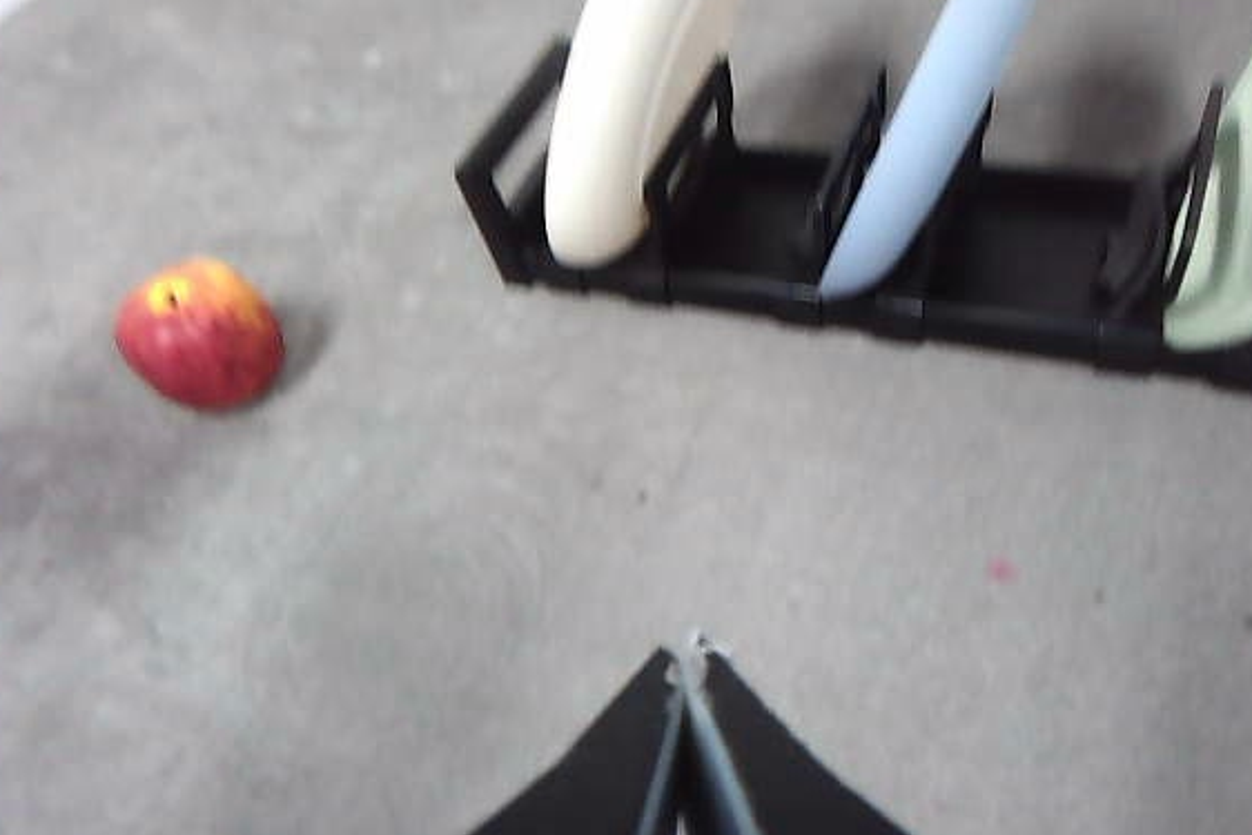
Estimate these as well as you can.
Input: Is the apple's width under 0.03 m?
Output: No.
Input: Give the depth of the apple relative to the camera.
Output: The apple sits about 0.495 m away.
